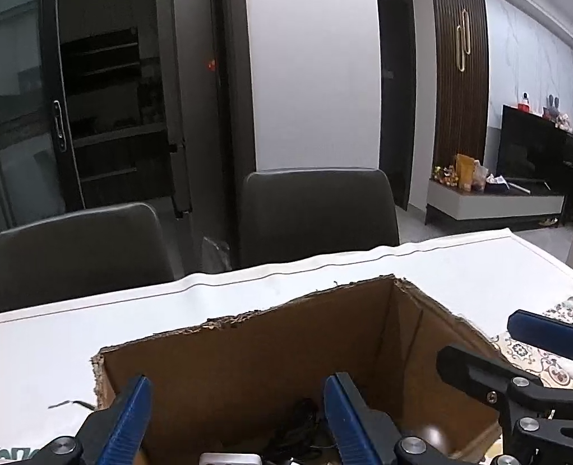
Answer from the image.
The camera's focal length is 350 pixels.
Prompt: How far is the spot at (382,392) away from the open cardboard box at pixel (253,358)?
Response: 149 millimetres

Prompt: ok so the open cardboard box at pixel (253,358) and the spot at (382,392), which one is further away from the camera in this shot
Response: the spot at (382,392)

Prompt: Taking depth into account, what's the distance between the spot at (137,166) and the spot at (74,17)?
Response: 1671 millimetres

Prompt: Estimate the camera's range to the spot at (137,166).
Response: 2966 millimetres

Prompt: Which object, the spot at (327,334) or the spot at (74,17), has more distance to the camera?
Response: the spot at (74,17)

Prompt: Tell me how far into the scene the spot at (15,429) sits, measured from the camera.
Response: 245 millimetres

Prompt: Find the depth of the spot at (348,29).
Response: 1288 millimetres

